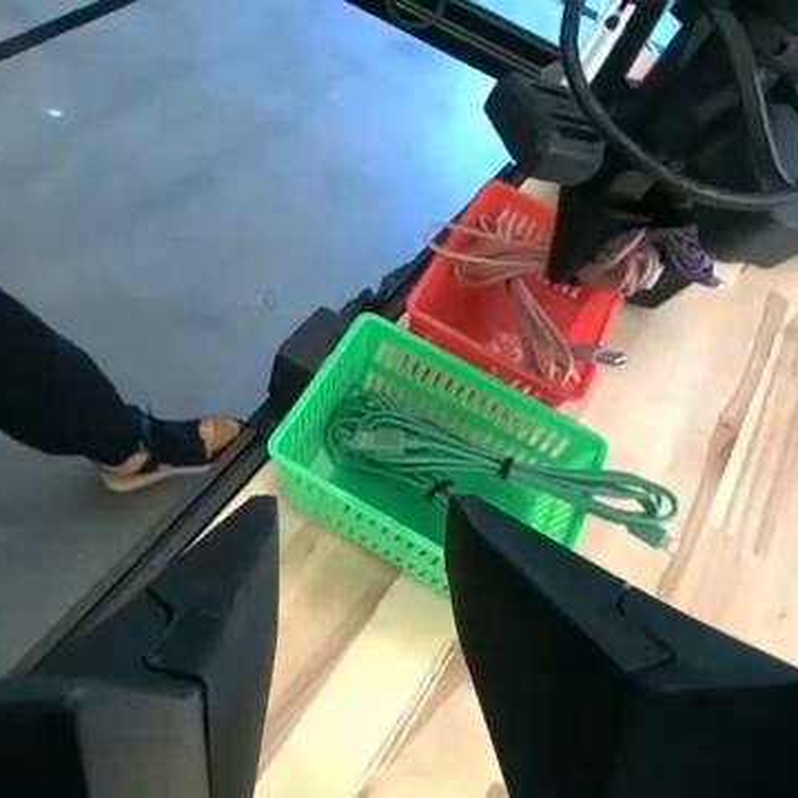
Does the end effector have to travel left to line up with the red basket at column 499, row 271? no
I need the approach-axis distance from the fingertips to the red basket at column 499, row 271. approx. 377 millimeters
